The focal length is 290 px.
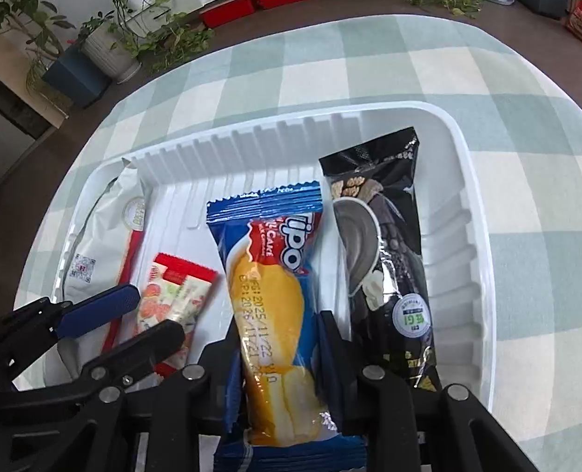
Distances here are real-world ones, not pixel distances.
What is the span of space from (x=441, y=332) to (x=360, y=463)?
0.204 feet

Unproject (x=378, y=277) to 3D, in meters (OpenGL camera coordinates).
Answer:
(0.031, -0.015, -0.097)

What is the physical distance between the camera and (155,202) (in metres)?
0.195

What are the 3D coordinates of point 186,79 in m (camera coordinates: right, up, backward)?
(-0.108, 0.166, -0.251)

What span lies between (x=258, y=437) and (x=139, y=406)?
0.046 meters

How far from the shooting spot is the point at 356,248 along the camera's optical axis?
0.110 meters

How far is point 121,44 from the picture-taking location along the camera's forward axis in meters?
1.343

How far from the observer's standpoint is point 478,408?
5.4cm

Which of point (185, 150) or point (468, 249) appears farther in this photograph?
point (185, 150)

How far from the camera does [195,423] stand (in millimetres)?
58

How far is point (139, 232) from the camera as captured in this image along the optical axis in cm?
18.2

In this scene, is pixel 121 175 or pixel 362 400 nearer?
pixel 362 400

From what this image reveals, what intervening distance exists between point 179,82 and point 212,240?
20.1cm

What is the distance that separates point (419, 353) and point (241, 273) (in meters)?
0.072

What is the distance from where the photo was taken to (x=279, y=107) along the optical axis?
7.64 inches

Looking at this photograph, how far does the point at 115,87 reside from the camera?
1.638 metres

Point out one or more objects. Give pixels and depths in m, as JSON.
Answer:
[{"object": "shiny black packet", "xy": [387, 260], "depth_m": 0.097}, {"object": "glossy blue cake wrapper", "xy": [275, 320], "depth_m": 0.099}]

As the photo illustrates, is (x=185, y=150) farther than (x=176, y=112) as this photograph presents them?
No
